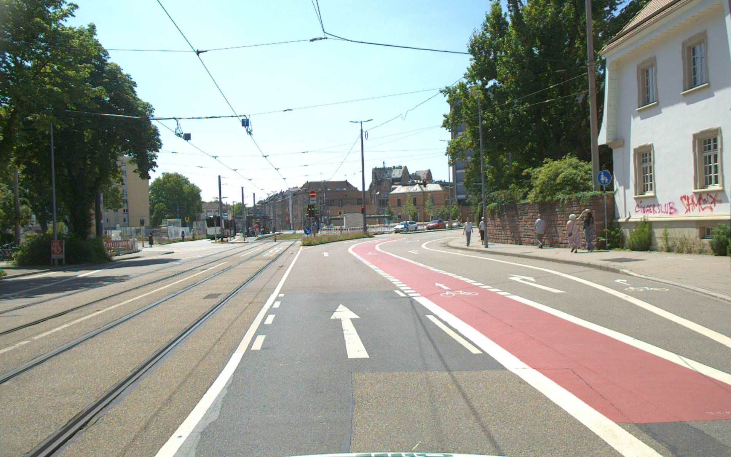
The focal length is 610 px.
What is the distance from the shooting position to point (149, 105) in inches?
1492

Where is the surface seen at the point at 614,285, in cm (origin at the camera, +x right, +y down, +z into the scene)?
(576, 137, 1456)

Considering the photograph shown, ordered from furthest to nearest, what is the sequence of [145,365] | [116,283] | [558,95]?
1. [558,95]
2. [116,283]
3. [145,365]

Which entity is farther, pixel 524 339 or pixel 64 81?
pixel 64 81

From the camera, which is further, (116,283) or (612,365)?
(116,283)

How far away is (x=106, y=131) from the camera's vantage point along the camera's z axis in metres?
37.4

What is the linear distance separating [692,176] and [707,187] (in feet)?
2.25

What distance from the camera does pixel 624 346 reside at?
747 centimetres

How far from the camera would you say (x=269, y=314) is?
1061cm

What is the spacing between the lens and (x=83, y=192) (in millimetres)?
35176

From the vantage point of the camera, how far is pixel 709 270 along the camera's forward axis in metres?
15.8

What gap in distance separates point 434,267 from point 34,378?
16.0 meters

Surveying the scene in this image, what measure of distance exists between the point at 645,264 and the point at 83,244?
2862cm

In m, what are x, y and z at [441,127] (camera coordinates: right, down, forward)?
(6.90, -9.13, 60.71)

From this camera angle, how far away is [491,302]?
1152cm

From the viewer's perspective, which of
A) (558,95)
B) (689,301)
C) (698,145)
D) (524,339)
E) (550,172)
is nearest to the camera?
(524,339)

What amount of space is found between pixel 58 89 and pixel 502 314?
25.0 metres

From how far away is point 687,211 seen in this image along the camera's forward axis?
70.2ft

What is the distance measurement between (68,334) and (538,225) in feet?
82.9

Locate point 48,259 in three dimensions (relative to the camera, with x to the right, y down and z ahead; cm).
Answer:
(-1752, 182, 3333)

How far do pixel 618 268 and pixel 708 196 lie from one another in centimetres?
492

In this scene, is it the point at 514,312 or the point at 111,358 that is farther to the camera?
the point at 514,312

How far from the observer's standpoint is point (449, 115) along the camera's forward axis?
58730 mm
